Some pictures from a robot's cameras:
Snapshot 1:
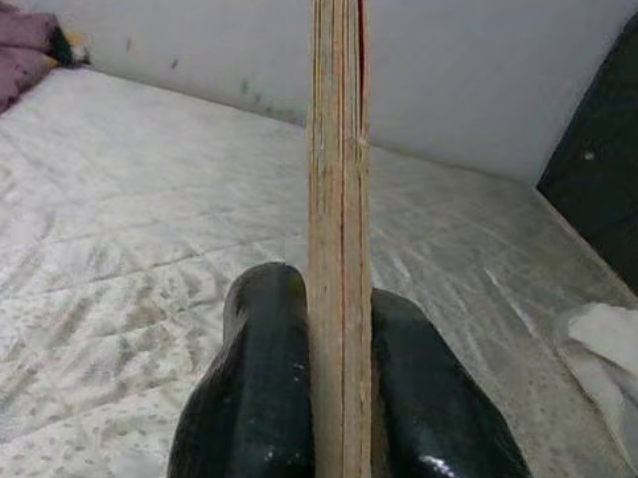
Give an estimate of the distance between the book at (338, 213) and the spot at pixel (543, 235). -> About 1.272 metres.
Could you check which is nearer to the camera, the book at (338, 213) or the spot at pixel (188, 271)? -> The book at (338, 213) is closest.
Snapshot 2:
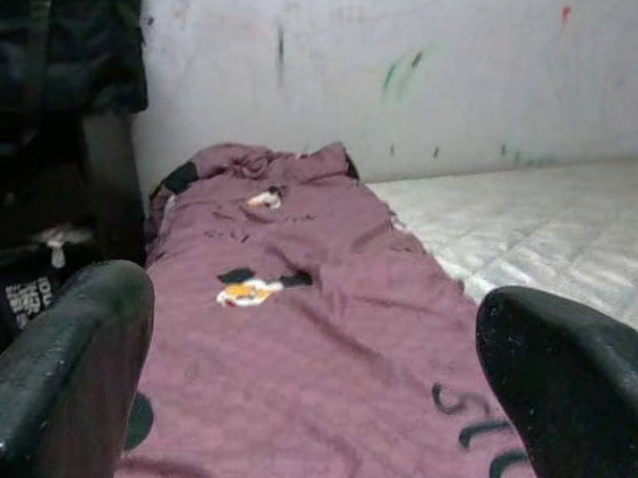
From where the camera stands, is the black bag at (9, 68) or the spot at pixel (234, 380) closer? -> It looks like the spot at pixel (234, 380) is nearer.
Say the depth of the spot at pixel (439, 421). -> Around 0.388 metres.
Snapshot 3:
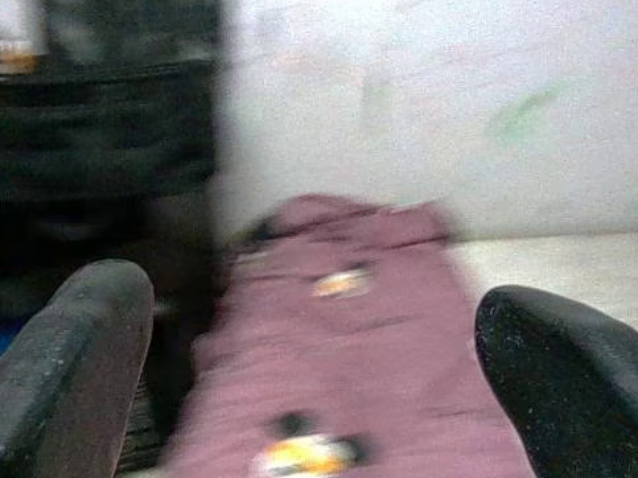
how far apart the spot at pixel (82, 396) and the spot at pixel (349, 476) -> Close to 0.568 metres.
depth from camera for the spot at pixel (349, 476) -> Its depth is about 0.576 metres.
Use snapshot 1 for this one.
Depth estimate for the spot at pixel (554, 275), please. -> That's 1.079 metres.
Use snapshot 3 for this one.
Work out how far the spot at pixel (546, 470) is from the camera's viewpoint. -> 0.082 metres or so.
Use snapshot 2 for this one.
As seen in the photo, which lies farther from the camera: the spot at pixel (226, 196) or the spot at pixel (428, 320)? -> the spot at pixel (226, 196)
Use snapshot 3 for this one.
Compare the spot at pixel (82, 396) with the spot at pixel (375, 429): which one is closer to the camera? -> It's the spot at pixel (82, 396).
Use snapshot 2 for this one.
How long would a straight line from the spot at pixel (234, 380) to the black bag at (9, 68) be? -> That's roughly 0.756 metres.
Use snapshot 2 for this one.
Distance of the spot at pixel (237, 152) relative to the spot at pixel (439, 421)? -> Around 1.063 metres, point to point.
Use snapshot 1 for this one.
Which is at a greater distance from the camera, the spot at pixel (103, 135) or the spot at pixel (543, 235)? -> The spot at pixel (543, 235) is further.
